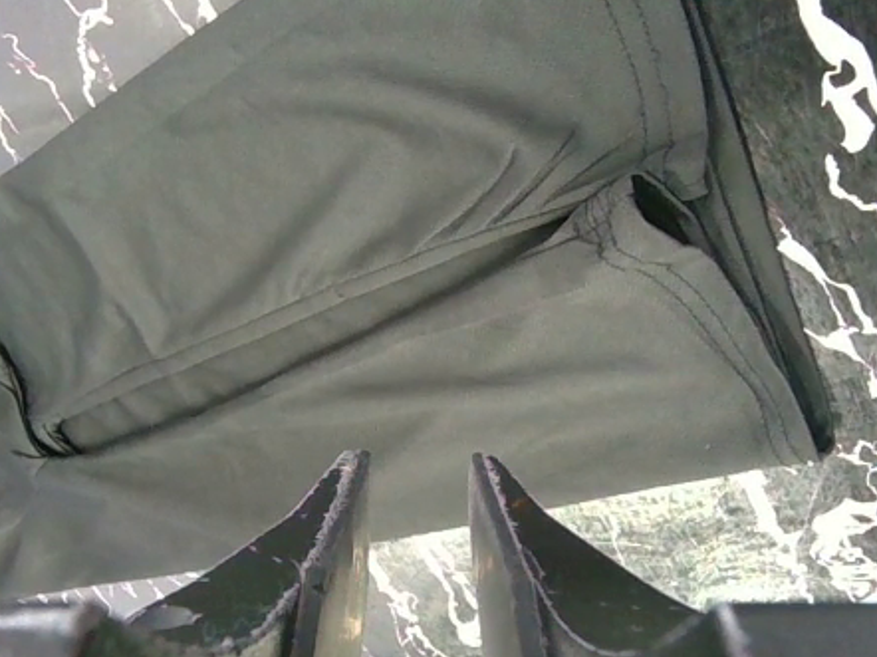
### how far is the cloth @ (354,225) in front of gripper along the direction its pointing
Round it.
Estimated 15 centimetres.

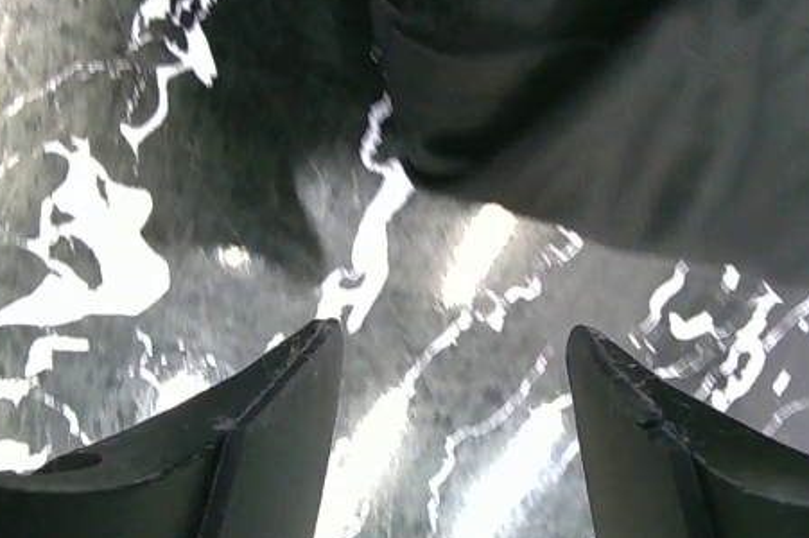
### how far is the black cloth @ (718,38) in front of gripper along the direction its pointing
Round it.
Estimated 6 centimetres.

